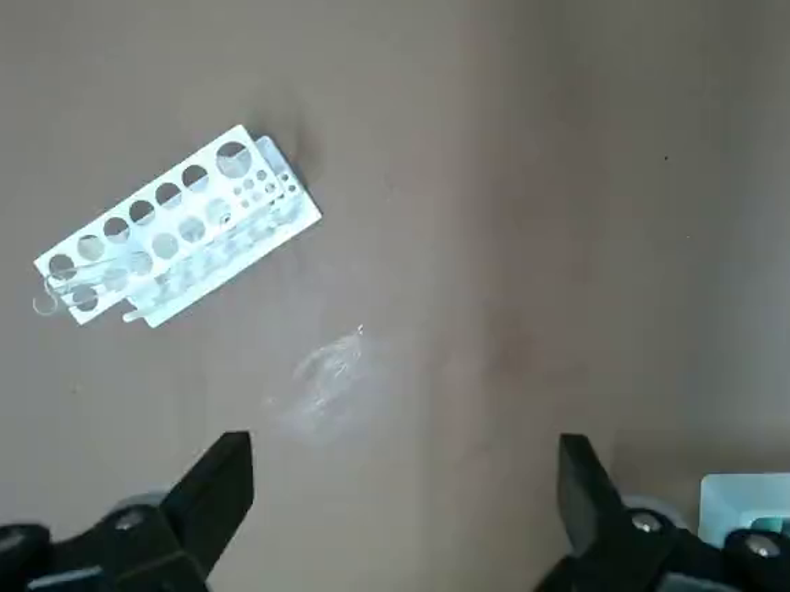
**What's the end-to-end length of the white rack at (175,230) in inches? Format: JSON**
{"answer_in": 9.5}

**Depth of the white rack at (175,230) from the viewer in inches? Format: JSON**
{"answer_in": 18.2}

